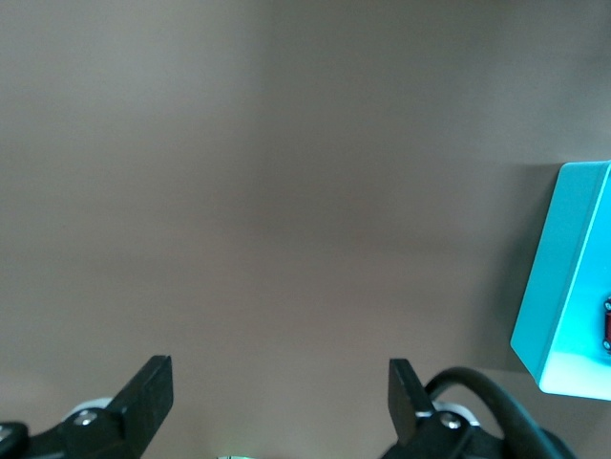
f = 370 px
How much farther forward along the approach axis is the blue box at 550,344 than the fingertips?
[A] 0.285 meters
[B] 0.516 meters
[A]
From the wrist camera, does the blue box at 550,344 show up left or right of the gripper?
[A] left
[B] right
[B]
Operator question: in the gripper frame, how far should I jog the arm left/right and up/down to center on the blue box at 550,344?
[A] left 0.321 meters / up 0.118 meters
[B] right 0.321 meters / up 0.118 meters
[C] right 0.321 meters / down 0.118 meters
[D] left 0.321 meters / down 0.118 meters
[C]
